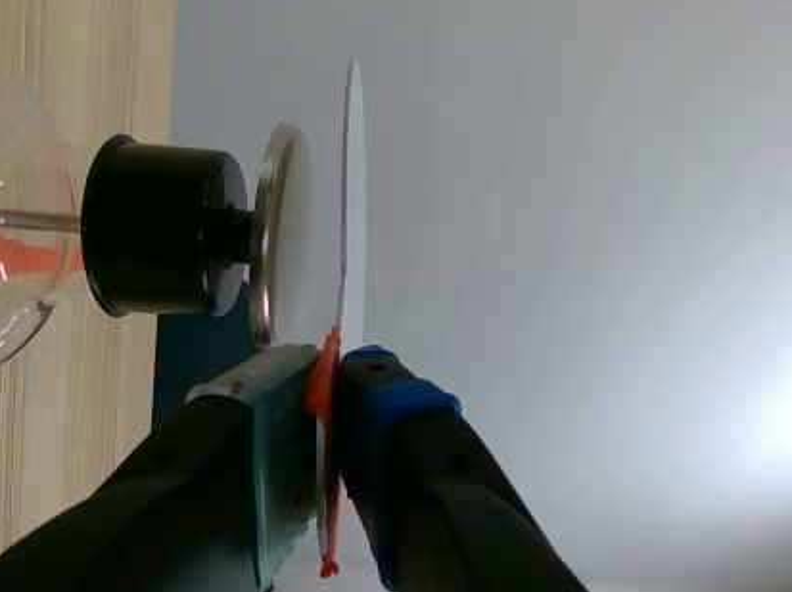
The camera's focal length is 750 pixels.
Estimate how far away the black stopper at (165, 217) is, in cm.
15.5
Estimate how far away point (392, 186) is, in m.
1.279
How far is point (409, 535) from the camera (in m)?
0.095
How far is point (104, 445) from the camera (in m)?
0.459
